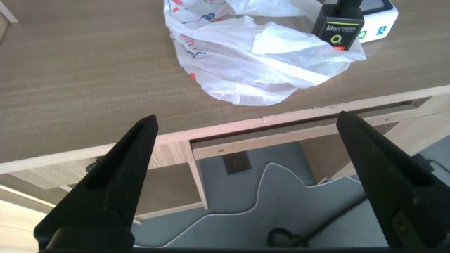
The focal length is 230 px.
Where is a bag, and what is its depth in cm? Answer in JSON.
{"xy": [250, 58], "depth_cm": 34.0}
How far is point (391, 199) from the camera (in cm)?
8.7
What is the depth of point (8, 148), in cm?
31.6
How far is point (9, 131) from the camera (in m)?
0.329
